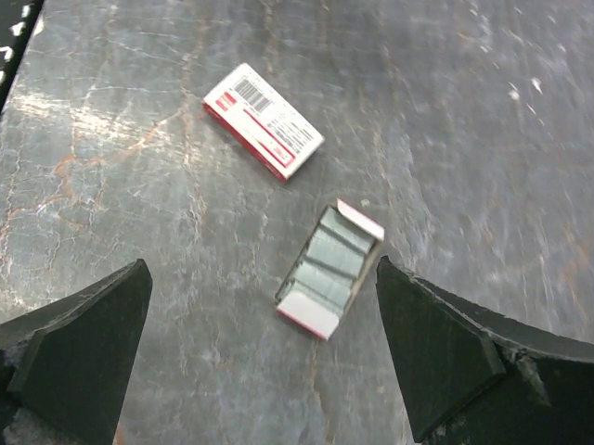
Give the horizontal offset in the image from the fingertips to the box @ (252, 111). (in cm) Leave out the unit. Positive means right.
-0.6
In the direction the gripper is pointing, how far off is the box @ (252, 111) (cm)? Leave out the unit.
12.1
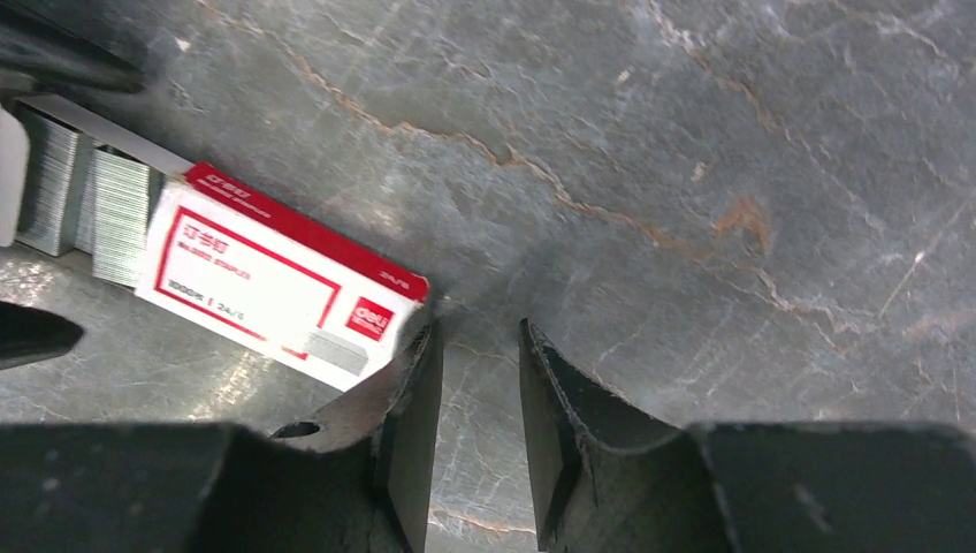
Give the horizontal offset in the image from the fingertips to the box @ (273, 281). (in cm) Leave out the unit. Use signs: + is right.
-5.2
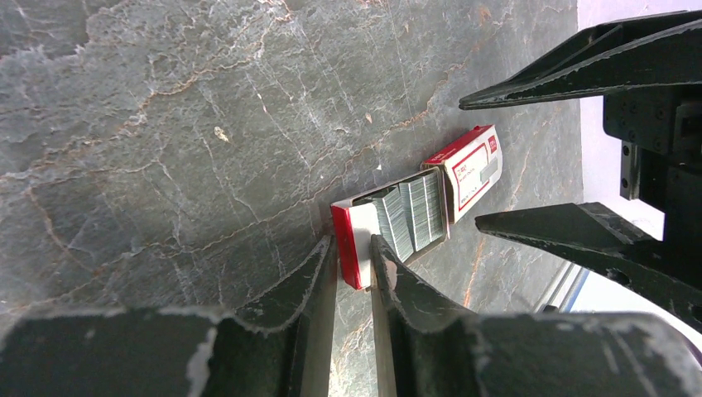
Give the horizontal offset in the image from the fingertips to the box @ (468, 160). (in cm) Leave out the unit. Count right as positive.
6.6
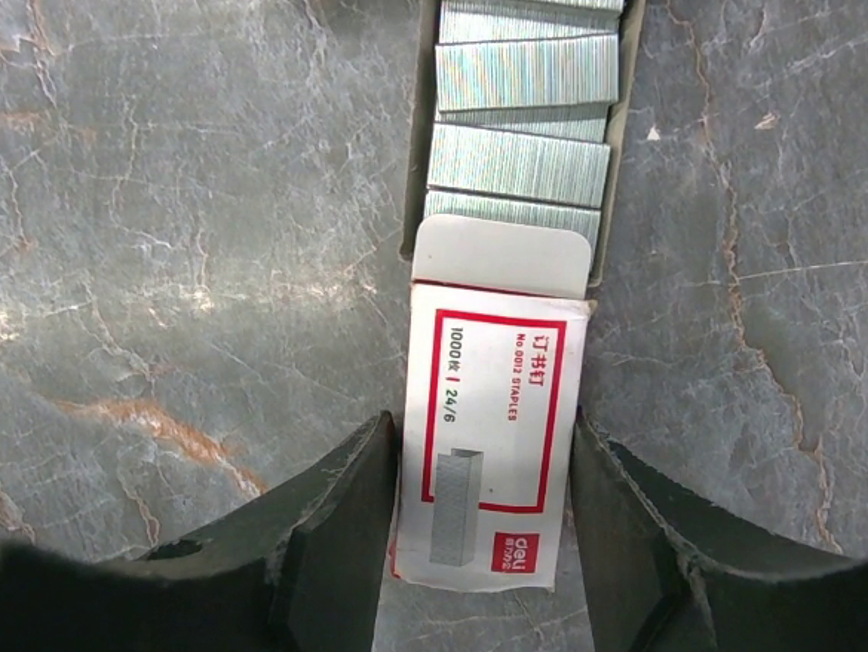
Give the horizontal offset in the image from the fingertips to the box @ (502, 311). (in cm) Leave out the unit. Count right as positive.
0.4
